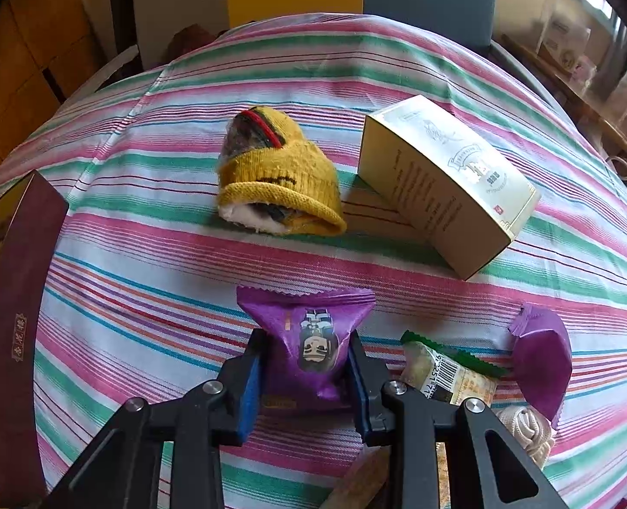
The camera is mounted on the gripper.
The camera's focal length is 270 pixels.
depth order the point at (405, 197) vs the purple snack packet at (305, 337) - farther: The point at (405, 197).
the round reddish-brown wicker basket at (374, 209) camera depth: Can't see any round reddish-brown wicker basket.
